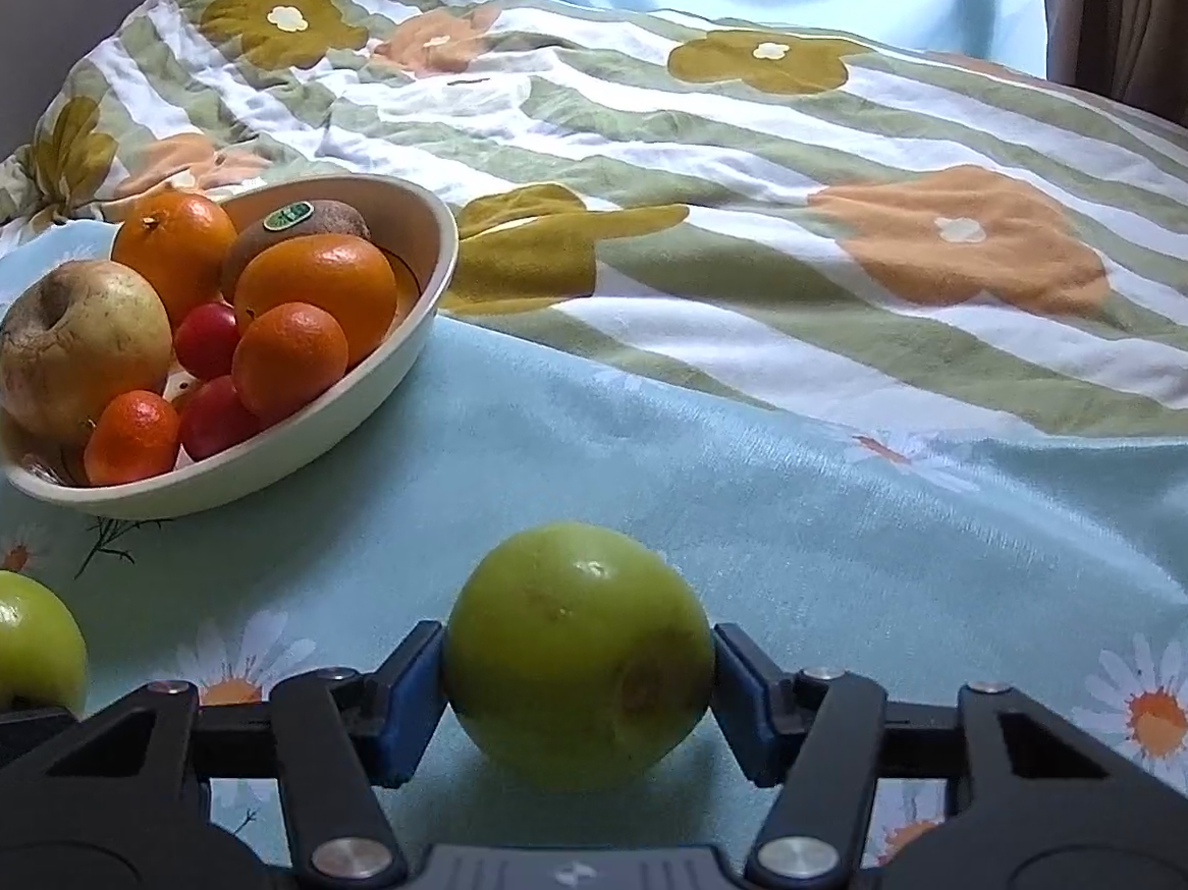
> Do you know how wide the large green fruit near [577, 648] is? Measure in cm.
4.7
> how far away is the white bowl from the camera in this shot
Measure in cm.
29.2
